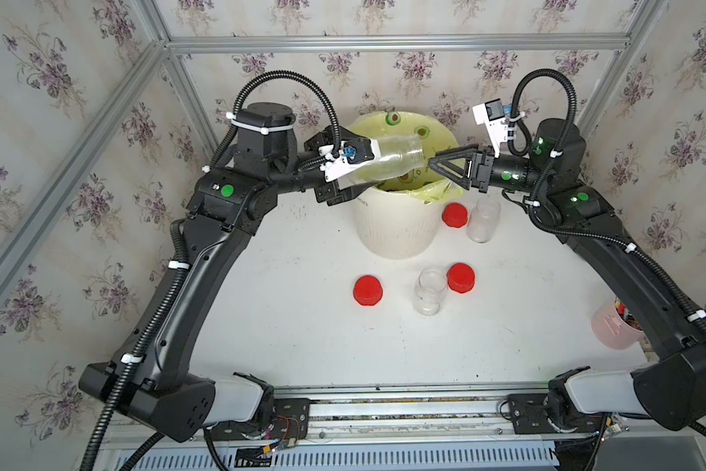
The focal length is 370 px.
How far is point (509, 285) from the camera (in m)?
0.93
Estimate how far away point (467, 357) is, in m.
0.83
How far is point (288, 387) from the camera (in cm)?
79.3
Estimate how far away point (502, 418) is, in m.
0.75
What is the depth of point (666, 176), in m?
0.89
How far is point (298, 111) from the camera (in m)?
1.16
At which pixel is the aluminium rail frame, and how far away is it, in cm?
(427, 425), 74.1 cm
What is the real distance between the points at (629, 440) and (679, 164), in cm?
59.6
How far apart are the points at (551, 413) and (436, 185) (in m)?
0.49
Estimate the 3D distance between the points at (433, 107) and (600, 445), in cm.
90.3
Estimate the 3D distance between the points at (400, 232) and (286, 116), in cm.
46.2
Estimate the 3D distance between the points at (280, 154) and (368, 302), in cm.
52.7
